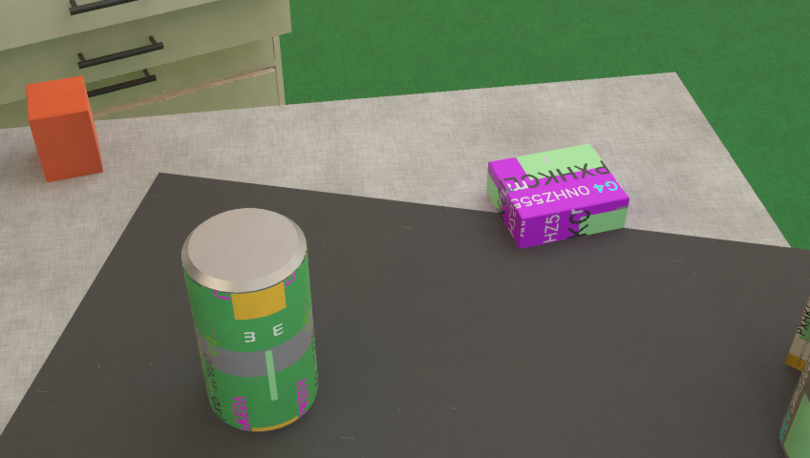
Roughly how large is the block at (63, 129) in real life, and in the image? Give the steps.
Physical size ≈ 7.5 cm
Endpoints: (54, 80), (72, 178)
Size in pixels = √((72 - 54)² + (178 - 80)²) = 100 px
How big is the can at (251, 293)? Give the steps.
Physical size ≈ 13.2 cm
Endpoints: (235, 209), (277, 428)
Size in pixels = √((277 - 235)² + (428 - 209)²) = 223 px
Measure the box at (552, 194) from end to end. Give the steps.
Physical size ≈ 8.8 cm
Endpoints: (496, 206), (617, 182)
Size in pixels = √((617 - 496)² + (206 - 182)²) = 123 px
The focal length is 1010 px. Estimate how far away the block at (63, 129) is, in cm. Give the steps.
Depth = focal length · physical size / size in pixels = 1010 · 7.5 / 100 = 75.8 cm
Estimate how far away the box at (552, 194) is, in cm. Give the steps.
Depth = focal length · physical size / size in pixels = 1010 · 8.8 / 123 = 72.3 cm
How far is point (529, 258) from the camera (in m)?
0.71
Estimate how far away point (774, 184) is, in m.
1.99
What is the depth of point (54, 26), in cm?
145.3
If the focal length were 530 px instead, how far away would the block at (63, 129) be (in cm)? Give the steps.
Depth = focal length · physical size / size in pixels = 530 · 7.5 / 100 = 39.8 cm
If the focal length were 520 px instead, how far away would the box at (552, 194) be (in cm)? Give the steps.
Depth = focal length · physical size / size in pixels = 520 · 8.8 / 123 = 37.2 cm
